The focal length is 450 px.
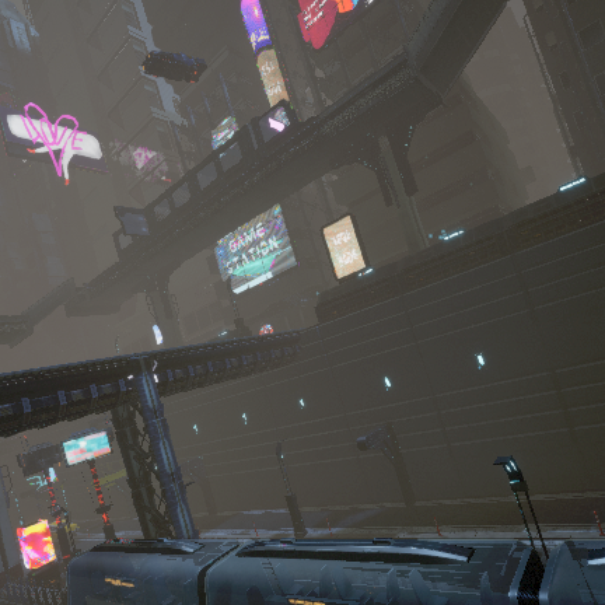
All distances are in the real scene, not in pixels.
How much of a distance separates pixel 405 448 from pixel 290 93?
3360 cm

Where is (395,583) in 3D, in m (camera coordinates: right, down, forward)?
(2.19, 6.63, 10.07)

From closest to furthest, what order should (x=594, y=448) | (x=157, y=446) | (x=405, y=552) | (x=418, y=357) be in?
(x=405, y=552) → (x=157, y=446) → (x=594, y=448) → (x=418, y=357)

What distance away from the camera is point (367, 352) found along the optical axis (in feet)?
90.7

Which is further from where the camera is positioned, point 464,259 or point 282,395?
point 282,395

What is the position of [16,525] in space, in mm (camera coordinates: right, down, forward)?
(-40428, 31546, 57700)

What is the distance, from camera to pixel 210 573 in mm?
11451

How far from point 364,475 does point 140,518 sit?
14.5 m

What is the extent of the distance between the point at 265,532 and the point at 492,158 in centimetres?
3170

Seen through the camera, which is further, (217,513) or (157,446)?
(217,513)

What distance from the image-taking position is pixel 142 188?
64.1 metres

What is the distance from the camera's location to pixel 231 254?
47769mm

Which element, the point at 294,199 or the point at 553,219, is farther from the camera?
the point at 294,199

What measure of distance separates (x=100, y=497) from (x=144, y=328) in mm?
42331

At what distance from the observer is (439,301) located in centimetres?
2519

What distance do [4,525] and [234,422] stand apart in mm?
19616

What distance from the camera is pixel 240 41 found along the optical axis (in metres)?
50.7

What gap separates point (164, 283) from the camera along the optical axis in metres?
44.1

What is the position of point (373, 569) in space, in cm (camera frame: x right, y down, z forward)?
(280, 1063, 1698)

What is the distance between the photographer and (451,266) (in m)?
25.4

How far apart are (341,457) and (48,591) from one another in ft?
65.8

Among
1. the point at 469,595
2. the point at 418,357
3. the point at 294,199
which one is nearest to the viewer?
the point at 469,595

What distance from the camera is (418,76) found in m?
26.3
